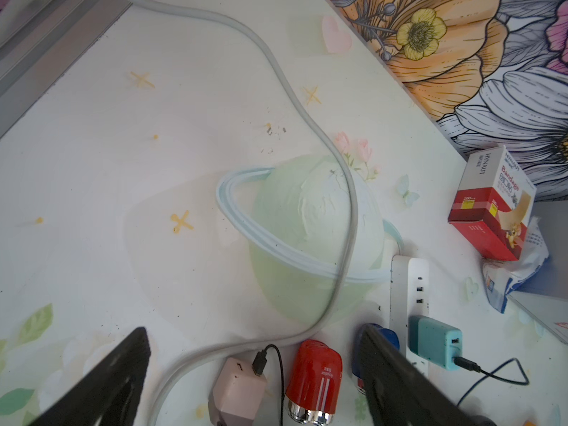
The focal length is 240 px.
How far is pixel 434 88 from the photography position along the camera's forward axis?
1.326ft

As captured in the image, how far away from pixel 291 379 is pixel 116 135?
291 millimetres

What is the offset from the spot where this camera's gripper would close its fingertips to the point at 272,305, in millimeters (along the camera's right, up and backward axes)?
(-3, -48, -172)

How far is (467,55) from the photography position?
1.142ft

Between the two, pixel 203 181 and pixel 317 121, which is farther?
pixel 317 121

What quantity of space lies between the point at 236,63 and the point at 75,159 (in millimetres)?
188

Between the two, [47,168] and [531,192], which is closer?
[47,168]

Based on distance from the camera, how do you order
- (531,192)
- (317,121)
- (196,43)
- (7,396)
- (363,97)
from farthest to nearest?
(531,192) → (363,97) → (317,121) → (196,43) → (7,396)

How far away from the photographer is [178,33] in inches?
9.25

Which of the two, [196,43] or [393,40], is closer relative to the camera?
[196,43]

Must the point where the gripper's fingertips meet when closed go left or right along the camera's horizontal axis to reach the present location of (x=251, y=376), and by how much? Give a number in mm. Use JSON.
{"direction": "left", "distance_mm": 21}

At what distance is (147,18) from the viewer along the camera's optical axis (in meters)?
0.222

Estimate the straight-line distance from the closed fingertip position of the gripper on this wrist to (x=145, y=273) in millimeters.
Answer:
165

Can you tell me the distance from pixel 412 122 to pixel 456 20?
12.0 centimetres

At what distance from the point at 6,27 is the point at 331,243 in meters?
0.369

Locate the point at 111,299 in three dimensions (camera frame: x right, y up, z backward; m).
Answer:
(-0.153, -0.072, -0.197)

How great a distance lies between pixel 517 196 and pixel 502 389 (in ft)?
0.988

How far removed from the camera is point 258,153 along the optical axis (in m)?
0.270

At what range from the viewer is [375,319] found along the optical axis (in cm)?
33.4

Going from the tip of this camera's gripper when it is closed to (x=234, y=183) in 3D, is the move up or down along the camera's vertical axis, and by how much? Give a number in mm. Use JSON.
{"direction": "up", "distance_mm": 78}

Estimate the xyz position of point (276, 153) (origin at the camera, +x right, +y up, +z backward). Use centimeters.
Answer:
(-1.1, 6.5, -28.0)

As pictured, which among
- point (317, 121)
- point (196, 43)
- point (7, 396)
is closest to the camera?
point (7, 396)

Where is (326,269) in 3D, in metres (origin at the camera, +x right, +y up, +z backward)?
(0.049, -0.064, -0.303)

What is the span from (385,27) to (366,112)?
0.123m

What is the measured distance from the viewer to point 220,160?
0.815 ft

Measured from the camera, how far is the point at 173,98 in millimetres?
229

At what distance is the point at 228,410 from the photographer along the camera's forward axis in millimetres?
217
